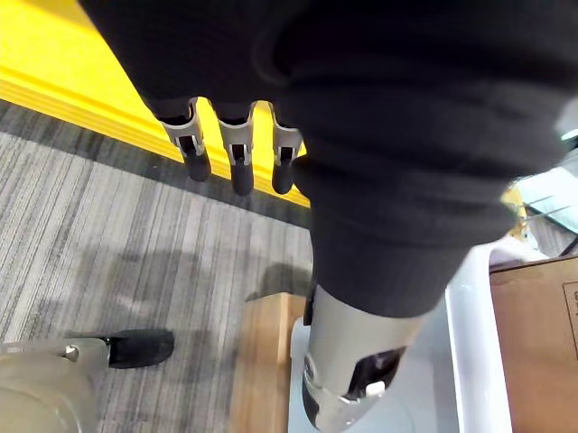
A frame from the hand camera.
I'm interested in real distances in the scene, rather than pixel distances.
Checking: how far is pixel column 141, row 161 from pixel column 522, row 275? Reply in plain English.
Taking depth into account, pixel column 141, row 161 and pixel column 522, row 275 are 0.689 meters apart.
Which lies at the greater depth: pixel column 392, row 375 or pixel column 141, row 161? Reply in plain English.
Looking at pixel column 392, row 375 and pixel column 141, row 161, the one further back is pixel column 141, row 161.
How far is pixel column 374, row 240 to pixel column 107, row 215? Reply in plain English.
Pixel column 374, row 240 and pixel column 107, row 215 sit about 0.632 meters from each other.
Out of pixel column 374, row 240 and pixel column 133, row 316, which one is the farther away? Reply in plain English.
Of pixel column 374, row 240 and pixel column 133, row 316, the one with the larger depth is pixel column 133, row 316.
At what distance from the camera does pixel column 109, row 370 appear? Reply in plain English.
Pixel column 109, row 370 has a depth from the camera of 0.496 meters.
